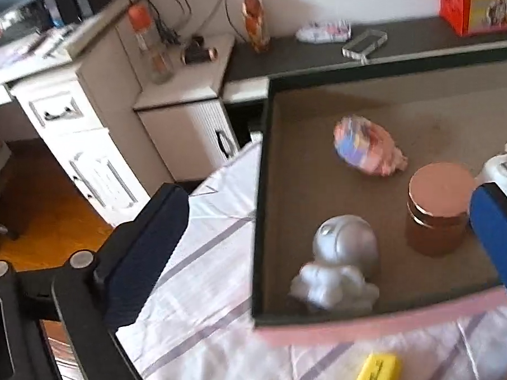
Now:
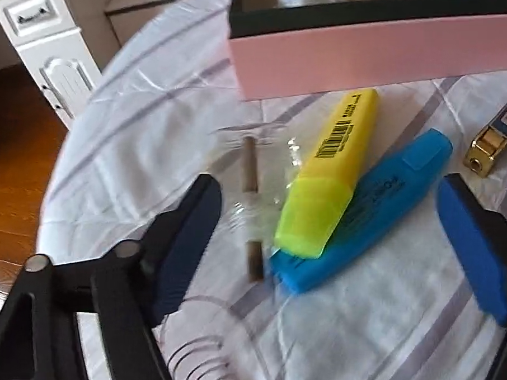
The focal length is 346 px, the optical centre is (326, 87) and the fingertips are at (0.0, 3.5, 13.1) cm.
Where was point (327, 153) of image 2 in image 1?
out of view
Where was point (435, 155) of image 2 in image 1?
out of view
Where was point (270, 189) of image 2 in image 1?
out of view
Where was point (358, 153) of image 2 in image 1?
out of view
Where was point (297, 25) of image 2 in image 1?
[321, 319]
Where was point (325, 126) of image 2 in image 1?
out of view
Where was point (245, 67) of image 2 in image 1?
[271, 337]
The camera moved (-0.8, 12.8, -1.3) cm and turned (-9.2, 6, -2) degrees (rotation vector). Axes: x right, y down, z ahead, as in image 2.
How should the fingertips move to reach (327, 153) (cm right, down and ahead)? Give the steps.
Match in image 1: out of view, so can't triangulate
Depth by eye ≈ 14.8 cm
Right of the camera = (x - centre x) × depth / focal length = (327 - 326) × 14.8 / 346 = 0.0 cm
Down from the camera = (y - centre y) × depth / focal length = (153 - 87) × 14.8 / 346 = 2.8 cm
Offset = (right, down, depth) - fingertips = (0.0, 2.8, 14.8) - (0.0, 3.5, 13.1) = (0.0, -0.7, 1.7) cm
Between the fingers? no
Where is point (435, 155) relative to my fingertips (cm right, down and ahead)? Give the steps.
Match in image 1: out of view, so can't triangulate
Depth by eye ≈ 15.5 cm
Right of the camera ≈ 5.1 cm
Down from the camera ≈ 3.2 cm
Offset = (right, down, depth) - fingertips = (5.1, 3.2, 15.5) - (0.0, 3.5, 13.1) = (5.1, -0.3, 2.4) cm
Between the fingers? no
